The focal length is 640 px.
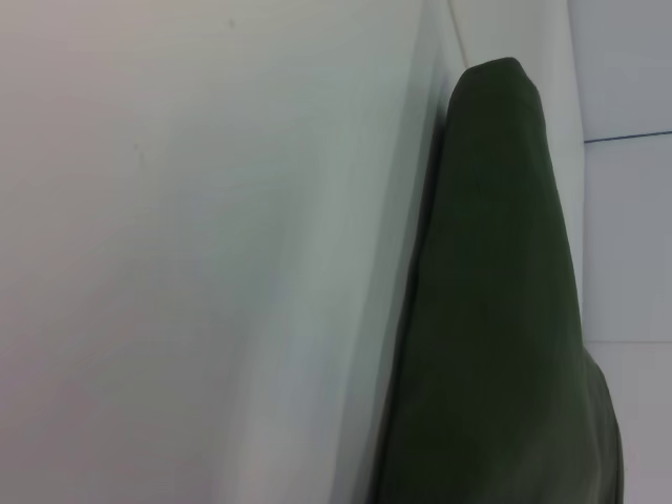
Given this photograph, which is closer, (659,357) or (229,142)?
(229,142)

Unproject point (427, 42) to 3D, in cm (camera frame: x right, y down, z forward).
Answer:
(4.5, -9.6, 28.9)

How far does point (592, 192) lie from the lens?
1.044m

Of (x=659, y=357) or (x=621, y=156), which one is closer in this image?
(x=659, y=357)

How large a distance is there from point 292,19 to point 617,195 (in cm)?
96.5

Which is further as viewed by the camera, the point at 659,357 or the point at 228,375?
the point at 659,357

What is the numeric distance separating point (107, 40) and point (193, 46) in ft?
0.083

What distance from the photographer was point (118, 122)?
115 mm

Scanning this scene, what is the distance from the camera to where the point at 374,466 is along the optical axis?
0.215 meters

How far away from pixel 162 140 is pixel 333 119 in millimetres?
81

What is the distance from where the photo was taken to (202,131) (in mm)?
137

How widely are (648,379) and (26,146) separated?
0.901m

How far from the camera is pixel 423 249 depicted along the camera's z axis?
26.0 centimetres

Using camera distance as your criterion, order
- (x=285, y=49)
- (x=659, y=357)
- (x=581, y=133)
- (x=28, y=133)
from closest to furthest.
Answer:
(x=28, y=133), (x=285, y=49), (x=659, y=357), (x=581, y=133)

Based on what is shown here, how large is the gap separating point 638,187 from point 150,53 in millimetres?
1032

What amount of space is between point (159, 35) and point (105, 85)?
0.065 feet

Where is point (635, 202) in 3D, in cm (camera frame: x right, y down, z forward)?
(47.6, -8.4, 100.1)

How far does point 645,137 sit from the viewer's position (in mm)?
1055

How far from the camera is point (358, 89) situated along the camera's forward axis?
216 millimetres

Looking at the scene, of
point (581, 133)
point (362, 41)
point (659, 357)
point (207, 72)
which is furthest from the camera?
point (581, 133)

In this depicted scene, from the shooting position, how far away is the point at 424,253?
25.5 centimetres

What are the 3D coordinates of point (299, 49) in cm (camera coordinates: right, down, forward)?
(-0.8, -5.8, 18.0)

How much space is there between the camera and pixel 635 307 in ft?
2.987
